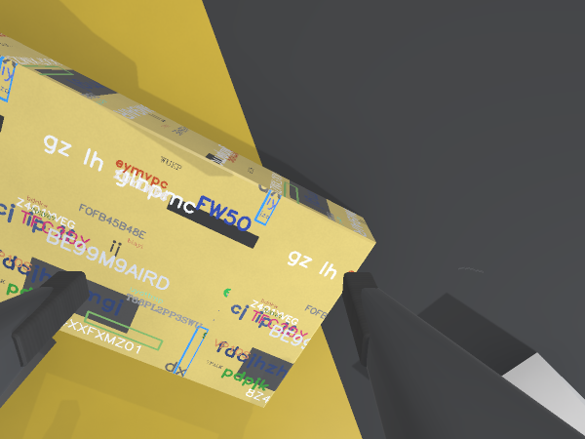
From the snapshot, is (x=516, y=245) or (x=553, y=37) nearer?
(x=553, y=37)

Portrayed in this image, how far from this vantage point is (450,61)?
0.140 metres

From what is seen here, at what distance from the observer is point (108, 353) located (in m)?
0.188

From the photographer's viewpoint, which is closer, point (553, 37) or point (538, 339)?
point (553, 37)

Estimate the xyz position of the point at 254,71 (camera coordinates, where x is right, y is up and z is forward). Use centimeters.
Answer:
(-1.4, 5.6, 14.0)

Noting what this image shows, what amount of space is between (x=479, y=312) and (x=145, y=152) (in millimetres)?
168

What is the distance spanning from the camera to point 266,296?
145mm

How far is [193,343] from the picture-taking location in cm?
15.3

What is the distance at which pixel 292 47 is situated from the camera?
0.450ft

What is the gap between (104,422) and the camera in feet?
0.678

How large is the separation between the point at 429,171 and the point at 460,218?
0.027 m

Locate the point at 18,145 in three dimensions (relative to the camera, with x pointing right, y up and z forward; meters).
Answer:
(-0.092, 0.025, 0.122)

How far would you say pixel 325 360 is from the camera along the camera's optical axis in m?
0.192

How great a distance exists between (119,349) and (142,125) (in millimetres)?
95

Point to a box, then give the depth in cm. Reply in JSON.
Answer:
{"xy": [149, 226], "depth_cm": 13.3}

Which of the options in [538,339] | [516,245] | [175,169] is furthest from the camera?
[538,339]

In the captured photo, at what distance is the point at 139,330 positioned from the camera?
15.0 centimetres

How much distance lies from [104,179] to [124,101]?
0.030m
